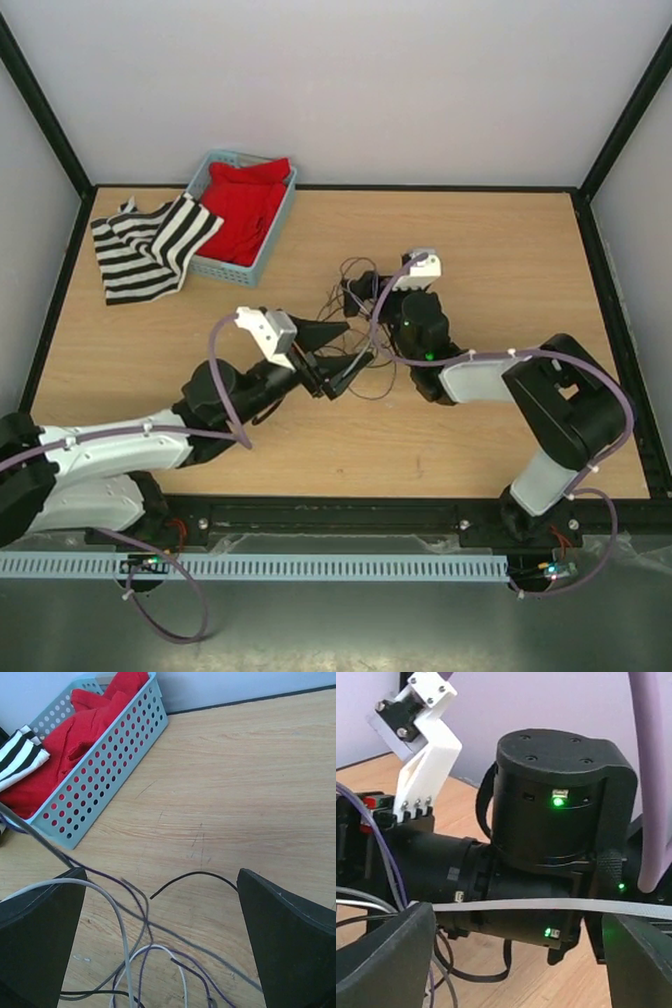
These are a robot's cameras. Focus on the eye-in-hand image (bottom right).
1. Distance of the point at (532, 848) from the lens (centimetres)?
21.4 cm
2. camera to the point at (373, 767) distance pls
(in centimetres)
79.3 cm
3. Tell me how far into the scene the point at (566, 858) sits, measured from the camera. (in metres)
0.220 m
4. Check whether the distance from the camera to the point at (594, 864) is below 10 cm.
nope
